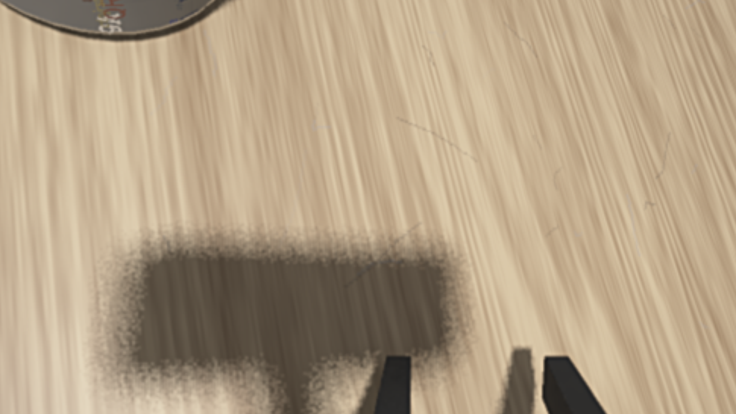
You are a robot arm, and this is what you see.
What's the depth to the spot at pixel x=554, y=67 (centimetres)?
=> 18.5 cm.
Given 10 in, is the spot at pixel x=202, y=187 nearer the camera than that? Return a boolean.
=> True
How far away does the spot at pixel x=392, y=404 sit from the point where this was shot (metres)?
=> 0.104 m.
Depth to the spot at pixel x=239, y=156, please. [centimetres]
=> 13.8 cm.
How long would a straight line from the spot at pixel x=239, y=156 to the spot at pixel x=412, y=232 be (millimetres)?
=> 50 mm.
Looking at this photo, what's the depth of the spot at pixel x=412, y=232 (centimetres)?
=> 14.6 cm.
